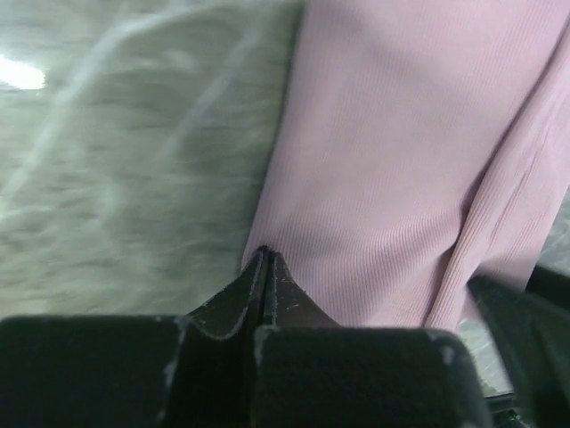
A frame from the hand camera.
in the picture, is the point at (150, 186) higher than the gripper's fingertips Yes.
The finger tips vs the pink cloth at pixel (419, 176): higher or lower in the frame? The finger tips are lower in the frame.
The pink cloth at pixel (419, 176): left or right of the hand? From what I can see, right.
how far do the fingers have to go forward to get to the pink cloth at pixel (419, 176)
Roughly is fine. Around 0.03 metres to go.
